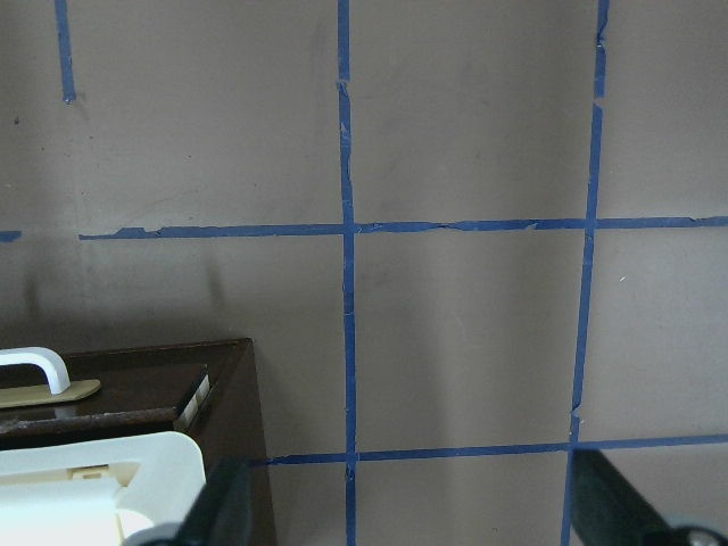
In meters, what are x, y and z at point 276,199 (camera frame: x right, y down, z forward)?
(-0.088, -0.066, 0.493)

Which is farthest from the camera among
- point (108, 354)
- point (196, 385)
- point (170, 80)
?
point (108, 354)

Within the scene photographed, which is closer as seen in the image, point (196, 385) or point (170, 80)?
point (196, 385)

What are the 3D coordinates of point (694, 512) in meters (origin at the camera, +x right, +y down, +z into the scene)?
(0.369, 0.277, 0.595)

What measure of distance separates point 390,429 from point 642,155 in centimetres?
37.0

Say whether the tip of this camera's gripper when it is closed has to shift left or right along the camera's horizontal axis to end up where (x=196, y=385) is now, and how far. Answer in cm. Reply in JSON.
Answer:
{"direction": "left", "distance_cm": 13.4}

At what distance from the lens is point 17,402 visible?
0.375 m

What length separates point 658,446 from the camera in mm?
575

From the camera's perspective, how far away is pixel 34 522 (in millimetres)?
247

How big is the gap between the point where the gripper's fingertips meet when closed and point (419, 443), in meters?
0.414

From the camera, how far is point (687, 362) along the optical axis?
0.557 metres

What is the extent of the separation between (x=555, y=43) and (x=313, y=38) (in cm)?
22.2

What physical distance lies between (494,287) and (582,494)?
397 millimetres

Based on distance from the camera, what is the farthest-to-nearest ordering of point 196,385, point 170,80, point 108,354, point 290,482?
point 290,482 > point 108,354 > point 170,80 > point 196,385

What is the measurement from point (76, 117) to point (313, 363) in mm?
313

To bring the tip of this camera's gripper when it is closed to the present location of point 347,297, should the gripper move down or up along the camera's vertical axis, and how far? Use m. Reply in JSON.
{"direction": "up", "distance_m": 0.033}

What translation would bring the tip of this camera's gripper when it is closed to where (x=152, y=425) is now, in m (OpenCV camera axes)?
(-0.148, 0.039, 0.171)

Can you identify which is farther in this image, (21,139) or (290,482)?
(290,482)

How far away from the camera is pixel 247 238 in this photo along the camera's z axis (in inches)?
19.62

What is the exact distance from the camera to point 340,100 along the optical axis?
1.575 ft

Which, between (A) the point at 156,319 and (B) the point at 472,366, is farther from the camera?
(B) the point at 472,366

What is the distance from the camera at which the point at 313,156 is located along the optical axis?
488 millimetres

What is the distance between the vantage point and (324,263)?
508 mm

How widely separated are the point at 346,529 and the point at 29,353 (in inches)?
14.24

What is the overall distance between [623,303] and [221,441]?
0.411m

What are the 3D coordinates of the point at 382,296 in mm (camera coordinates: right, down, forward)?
(12, 27, 519)

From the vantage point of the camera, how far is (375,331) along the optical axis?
20.69 inches
